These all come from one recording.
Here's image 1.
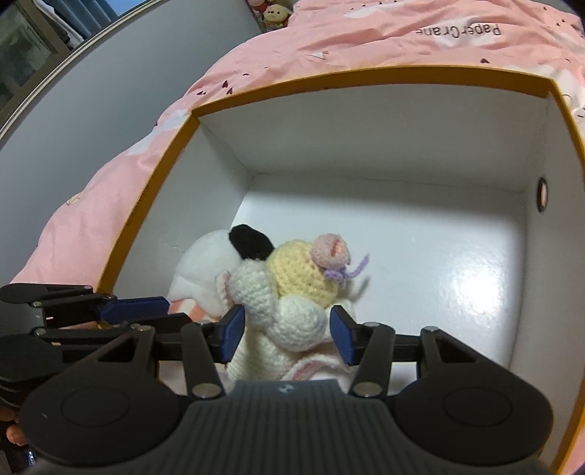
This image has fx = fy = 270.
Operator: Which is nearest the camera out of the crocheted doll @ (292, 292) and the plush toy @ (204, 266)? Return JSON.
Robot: {"result": "crocheted doll"}
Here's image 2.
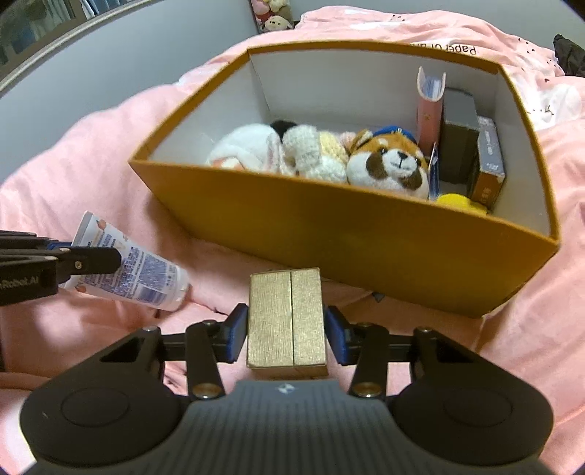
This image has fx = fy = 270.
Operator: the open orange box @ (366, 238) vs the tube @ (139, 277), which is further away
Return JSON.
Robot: {"result": "tube"}
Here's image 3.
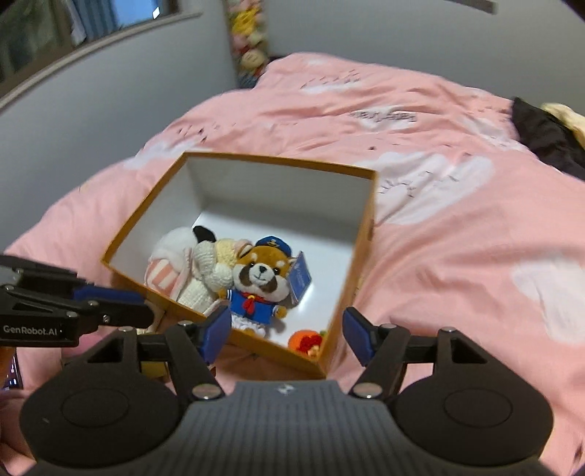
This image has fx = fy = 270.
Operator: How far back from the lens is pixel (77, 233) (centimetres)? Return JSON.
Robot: {"result_cm": 30.4}
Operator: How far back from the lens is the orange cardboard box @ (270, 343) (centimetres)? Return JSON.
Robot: {"result_cm": 20.4}
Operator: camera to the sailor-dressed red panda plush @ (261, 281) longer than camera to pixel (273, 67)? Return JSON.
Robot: {"result": false}
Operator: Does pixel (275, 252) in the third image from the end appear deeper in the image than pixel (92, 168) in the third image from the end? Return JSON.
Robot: {"result": false}
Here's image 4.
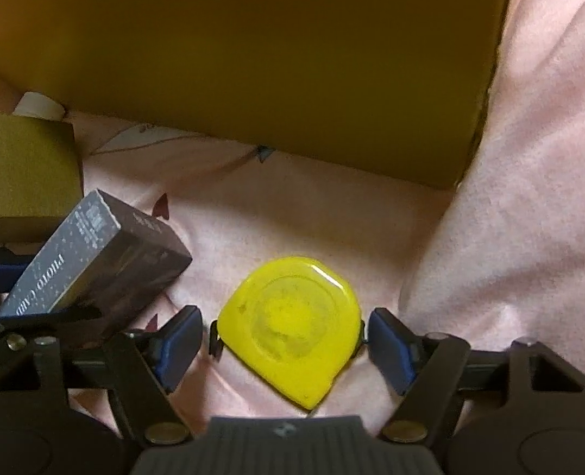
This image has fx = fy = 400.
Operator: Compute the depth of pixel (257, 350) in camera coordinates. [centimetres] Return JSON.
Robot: {"result_cm": 15.1}
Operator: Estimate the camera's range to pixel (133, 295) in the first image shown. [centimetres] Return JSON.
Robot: {"result_cm": 21.2}
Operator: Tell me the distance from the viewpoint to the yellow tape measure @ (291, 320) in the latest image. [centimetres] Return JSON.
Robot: {"result_cm": 15.1}
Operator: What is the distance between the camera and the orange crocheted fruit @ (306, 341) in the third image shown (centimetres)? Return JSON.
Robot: {"result_cm": 27.7}
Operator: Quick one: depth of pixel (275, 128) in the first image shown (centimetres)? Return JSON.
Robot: {"result_cm": 22.2}
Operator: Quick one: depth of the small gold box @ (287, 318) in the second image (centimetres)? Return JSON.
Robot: {"result_cm": 12.9}
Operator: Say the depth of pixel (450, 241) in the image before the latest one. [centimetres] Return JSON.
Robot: {"result_cm": 26.0}
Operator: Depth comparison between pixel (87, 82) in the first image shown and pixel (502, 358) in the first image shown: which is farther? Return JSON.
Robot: {"result": "pixel (87, 82) in the first image shown"}
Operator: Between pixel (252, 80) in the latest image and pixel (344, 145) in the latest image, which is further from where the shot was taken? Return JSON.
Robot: {"result": "pixel (344, 145) in the latest image"}
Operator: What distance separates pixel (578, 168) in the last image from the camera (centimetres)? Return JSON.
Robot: {"result_cm": 9.1}
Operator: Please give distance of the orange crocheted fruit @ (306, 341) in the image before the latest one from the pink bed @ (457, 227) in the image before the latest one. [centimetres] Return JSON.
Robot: {"result_cm": 20.8}
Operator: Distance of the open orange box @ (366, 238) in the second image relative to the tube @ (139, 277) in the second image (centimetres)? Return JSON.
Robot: {"result_cm": 16.6}
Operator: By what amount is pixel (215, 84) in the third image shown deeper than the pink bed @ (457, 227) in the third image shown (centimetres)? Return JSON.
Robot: {"result_cm": 140.0}
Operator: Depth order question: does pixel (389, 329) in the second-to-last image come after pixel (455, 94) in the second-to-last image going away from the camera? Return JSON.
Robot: {"result": false}
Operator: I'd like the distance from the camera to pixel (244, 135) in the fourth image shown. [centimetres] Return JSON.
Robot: {"result_cm": 18.2}
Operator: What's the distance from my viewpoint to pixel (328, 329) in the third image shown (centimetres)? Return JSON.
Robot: {"result_cm": 20.3}
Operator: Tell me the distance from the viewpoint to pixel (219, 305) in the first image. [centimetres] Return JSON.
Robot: {"result_cm": 19.1}
